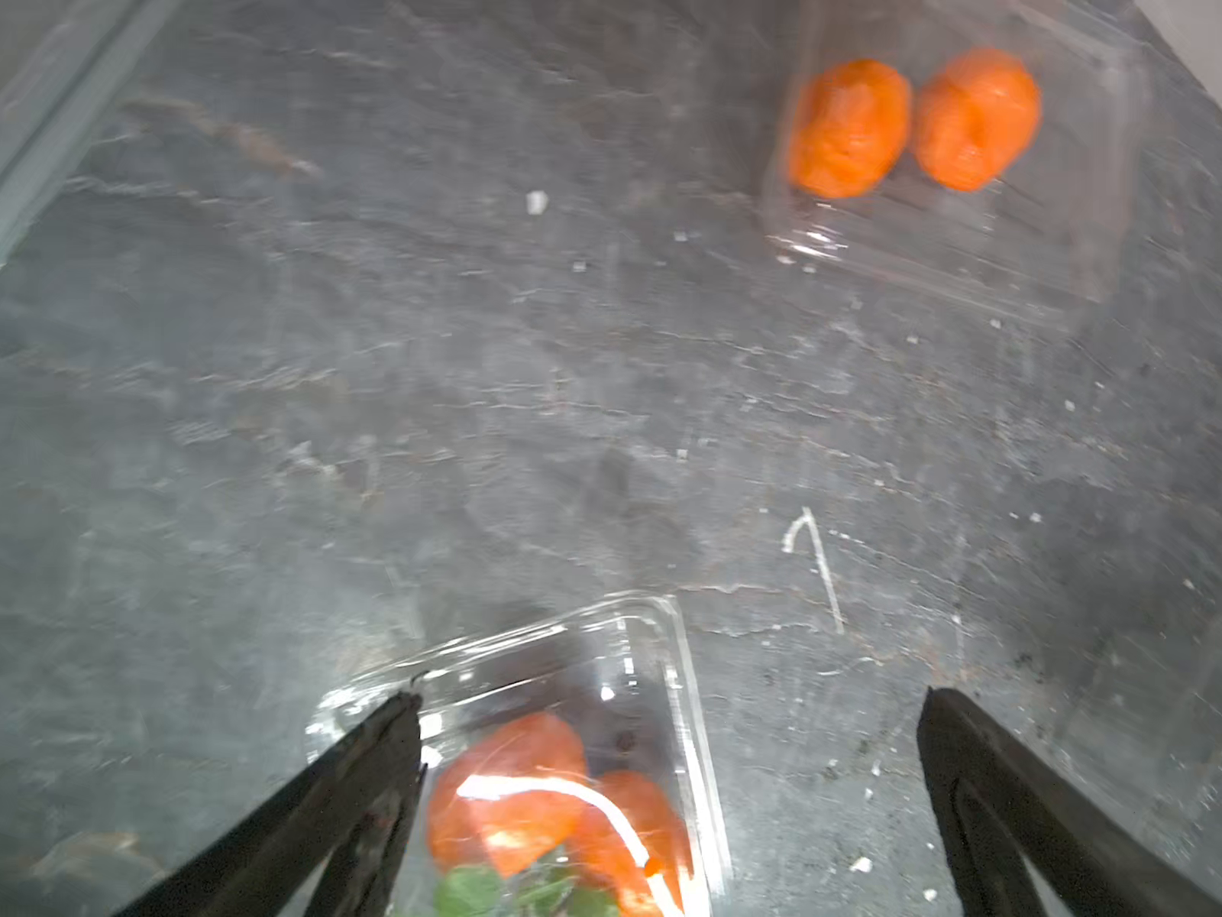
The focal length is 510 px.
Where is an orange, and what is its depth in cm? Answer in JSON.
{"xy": [848, 141], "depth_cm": 22.7}
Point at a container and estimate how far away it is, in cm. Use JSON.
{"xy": [598, 666], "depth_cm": 25.4}
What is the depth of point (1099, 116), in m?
0.318
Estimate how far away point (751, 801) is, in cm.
27.4
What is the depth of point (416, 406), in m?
0.233
